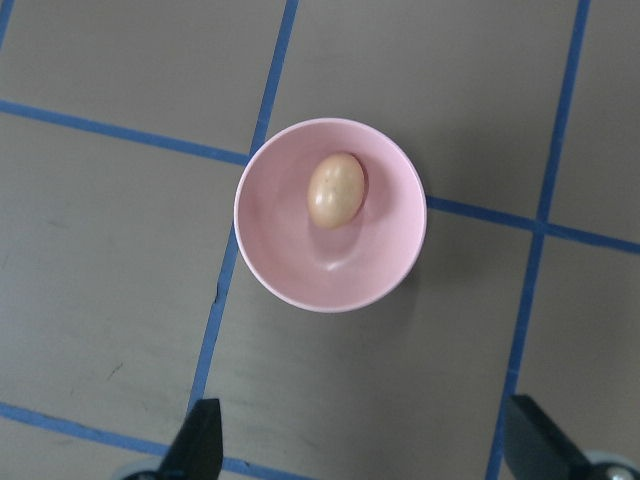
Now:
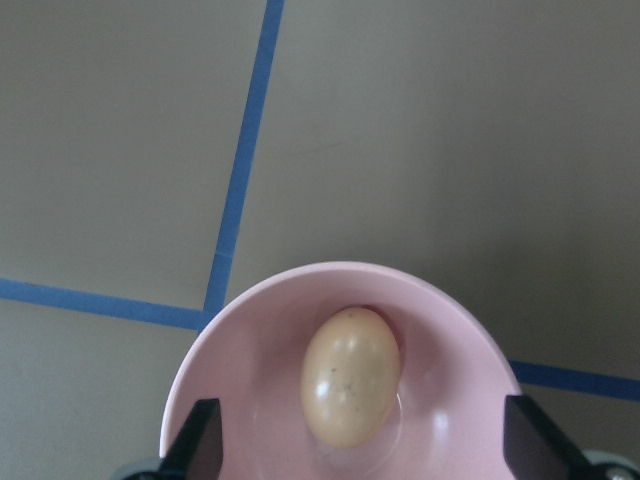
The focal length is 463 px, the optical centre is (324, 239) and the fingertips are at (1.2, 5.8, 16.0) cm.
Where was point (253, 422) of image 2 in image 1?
[278, 218]
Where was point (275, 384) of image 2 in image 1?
[291, 199]
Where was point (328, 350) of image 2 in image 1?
[324, 174]
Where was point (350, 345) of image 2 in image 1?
[336, 172]
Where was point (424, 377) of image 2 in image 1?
[378, 199]
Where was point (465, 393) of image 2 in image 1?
[399, 207]
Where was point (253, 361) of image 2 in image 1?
[280, 181]
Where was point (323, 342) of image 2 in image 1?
[321, 170]
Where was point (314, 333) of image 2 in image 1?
[316, 166]
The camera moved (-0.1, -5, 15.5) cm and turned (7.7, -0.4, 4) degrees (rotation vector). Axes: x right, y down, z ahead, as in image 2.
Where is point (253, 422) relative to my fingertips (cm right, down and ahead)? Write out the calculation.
In image 1: (278, 218)
Lens distortion: small
With the camera's turn undone = (278, 218) rotated by (-7.7, 0.4, -4) degrees = (282, 283)
Shift in y = 283 - 422 = -139 px
Pixels from centre = 283 - 239 = 44 px
Depth = (focal length * move down - pixels from centre * move ahead) / shift = (463 * (-5) - 44 * 15.5) / (-139) = (-2315 - 682) / (-139) = -2997 / (-139) = 21.6 cm
Right of the camera = (x - centre x) * depth / focal length = (253 - 324) * 21.6 / 463 = -3.3 cm
Down from the camera = (y - centre y) * depth / focal length = (422 - 239) * 21.6 / 463 = 8.5 cm
From the fingertips = (right, down, depth) - fingertips = (-3.3, 8.5, 21.6) - (1.2, 5.8, 16.0) = (-4.5, 2.7, 5.6) cm
Is that point where the fingertips would close? no
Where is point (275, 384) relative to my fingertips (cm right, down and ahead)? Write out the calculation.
In image 1: (291, 199)
Lens distortion: small
With the camera's turn undone = (291, 199) rotated by (-7.7, 0.4, -4) degrees = (294, 264)
Shift in y = 264 - 384 = -120 px
Pixels from centre = 264 - 239 = 25 px
Depth = (focal length * move down - pixels from centre * move ahead) / shift = (463 * (-5) - 25 * 15.5) / (-120) = (-2315 - 387.5) / (-120) = -2702.5 / (-120) = 22.5 cm
Right of the camera = (x - centre x) * depth / focal length = (275 - 324) * 22.5 / 463 = -2.4 cm
Down from the camera = (y - centre y) * depth / focal length = (384 - 239) * 22.5 / 463 = 7.0 cm
From the fingertips = (right, down, depth) - fingertips = (-2.4, 7.0, 22.5) - (1.2, 5.8, 16.0) = (-3.6, 1.2, 6.5) cm
Is that point where the fingertips would close? no
